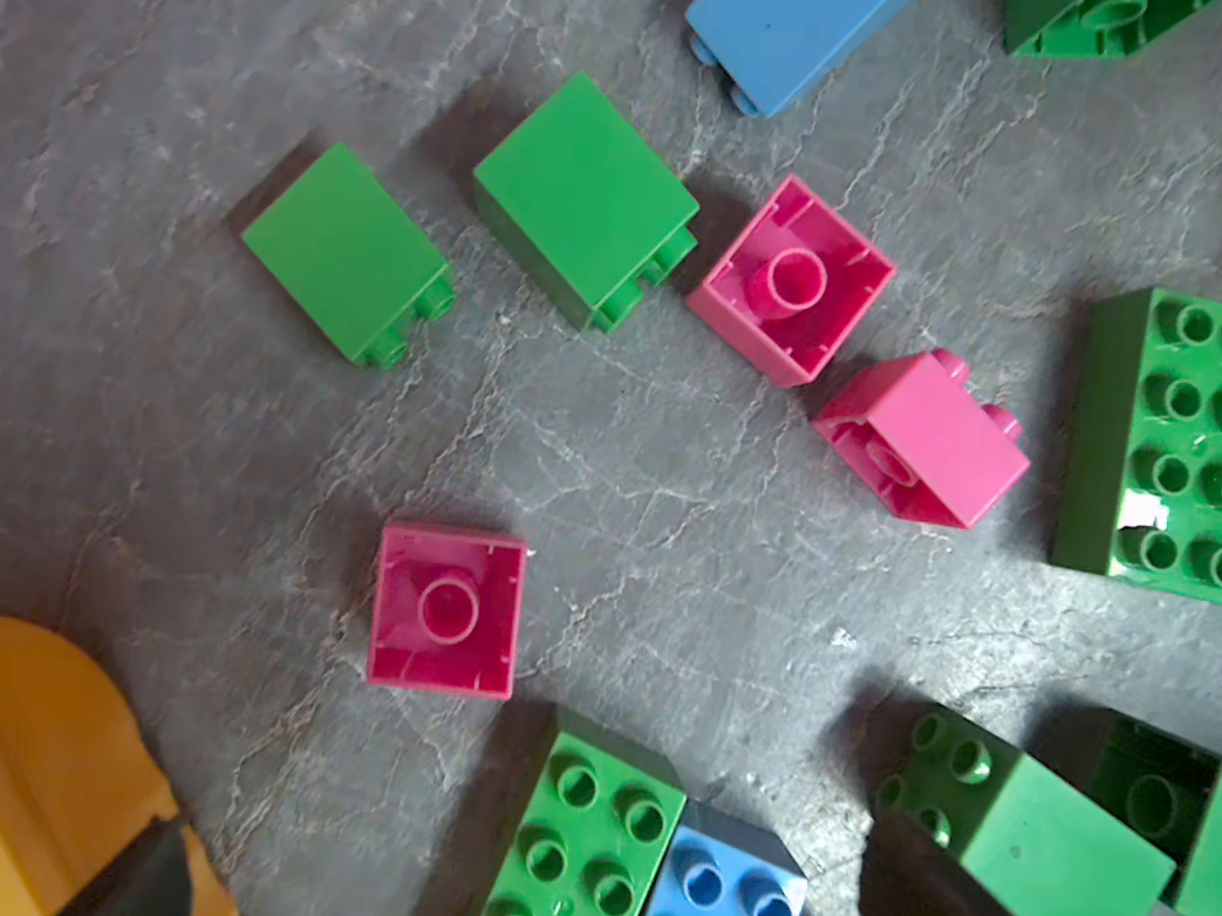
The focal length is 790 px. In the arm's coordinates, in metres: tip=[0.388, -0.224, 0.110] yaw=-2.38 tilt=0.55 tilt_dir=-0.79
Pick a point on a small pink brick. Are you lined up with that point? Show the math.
Small pink brick: pixel (445, 608)
Going straight down, the gripper lands at: (525, 665)
Gap right in the image: about -0.018 m
Gap up in the image: about 0.016 m
Image right, in the arm's axes = (cos(yaw), sin(yaw)) = (cos(-2.38), sin(-2.38)) = (-0.724, -0.690)
Image up, in the arm's axes = (-sin(yaw), cos(yaw)) = (0.690, -0.724)
Move = gap right * image right + gap up * image up = -0.018 * (-0.724, -0.690) + 0.016 * (0.690, -0.724) = (0.024, 0.001) m
Target = tip + move = (0.388, -0.224) + (0.024, 0.001) = (0.412, -0.223) m
Distance to move = sqrt(0.024^2 + 0.001^2) = 0.024 m
Lined up (within 0.02 m)? 0.024 >= 0.02, so no
